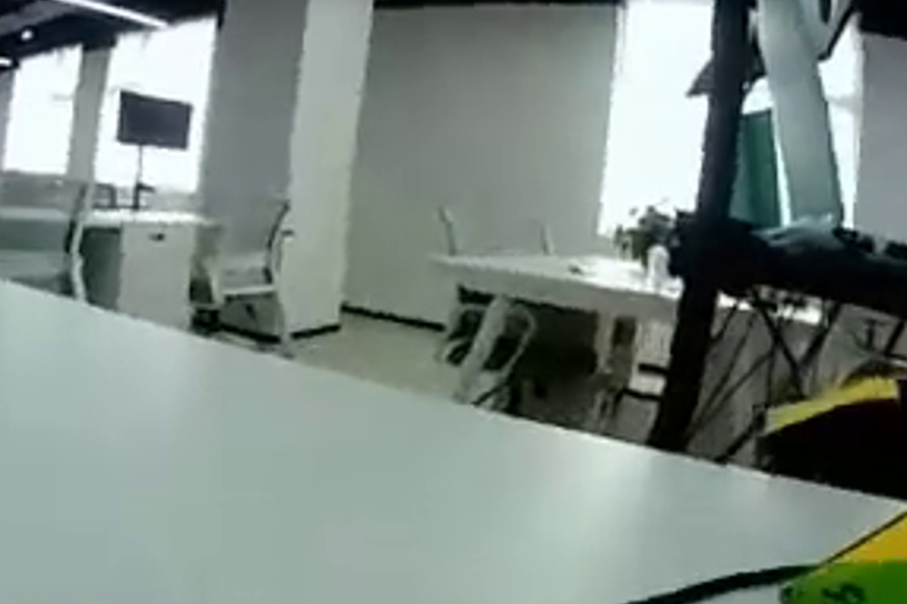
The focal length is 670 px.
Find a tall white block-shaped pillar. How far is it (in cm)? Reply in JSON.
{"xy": [298, 11], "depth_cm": 380.1}
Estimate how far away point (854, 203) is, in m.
3.532
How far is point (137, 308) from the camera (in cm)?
271.4
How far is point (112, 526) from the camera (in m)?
0.232
